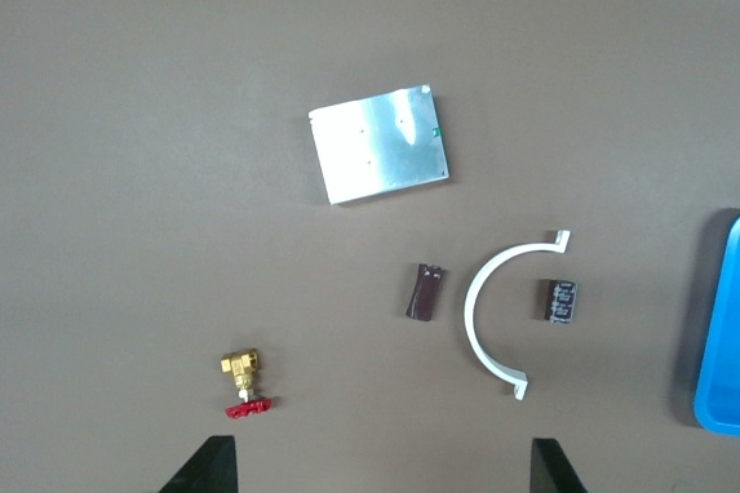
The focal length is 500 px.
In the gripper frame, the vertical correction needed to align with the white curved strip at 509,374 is 8.6 cm down.
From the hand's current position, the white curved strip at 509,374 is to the right.
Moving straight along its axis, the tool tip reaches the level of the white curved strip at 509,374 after 40.2 cm.
